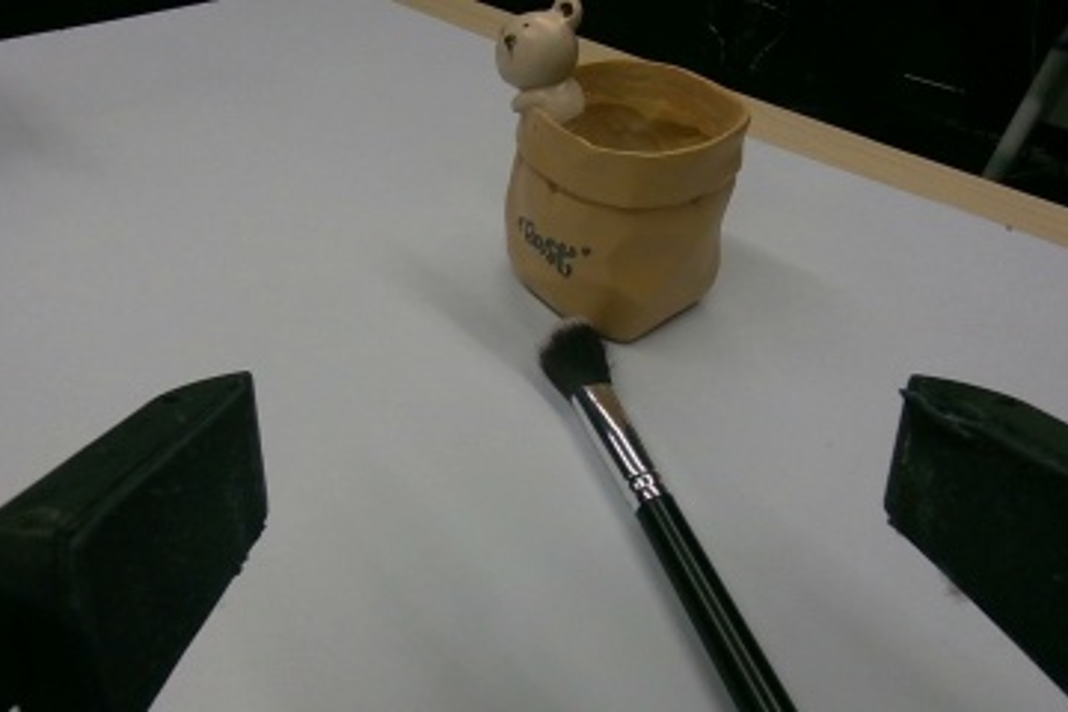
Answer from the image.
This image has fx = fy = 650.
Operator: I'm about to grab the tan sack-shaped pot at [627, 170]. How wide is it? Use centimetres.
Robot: 7.4 centimetres
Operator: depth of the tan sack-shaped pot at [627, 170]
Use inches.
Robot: 7.5 inches
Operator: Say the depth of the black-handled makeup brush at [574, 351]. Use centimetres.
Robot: 21.8 centimetres
